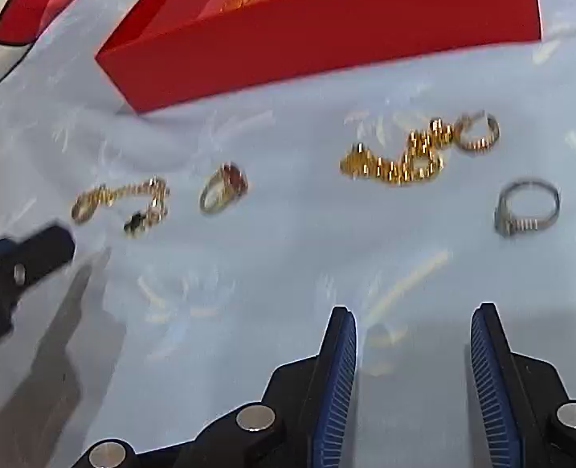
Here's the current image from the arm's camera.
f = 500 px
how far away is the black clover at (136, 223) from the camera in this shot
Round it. 23 cm
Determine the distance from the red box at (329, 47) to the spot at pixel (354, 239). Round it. 10 cm
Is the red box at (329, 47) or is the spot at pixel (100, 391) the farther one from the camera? The red box at (329, 47)
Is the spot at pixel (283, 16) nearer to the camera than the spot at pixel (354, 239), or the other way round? The spot at pixel (354, 239)
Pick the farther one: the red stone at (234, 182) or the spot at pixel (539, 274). The red stone at (234, 182)
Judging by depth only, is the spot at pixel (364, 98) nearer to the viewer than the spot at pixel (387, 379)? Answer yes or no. No
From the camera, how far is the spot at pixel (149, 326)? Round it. 19 cm
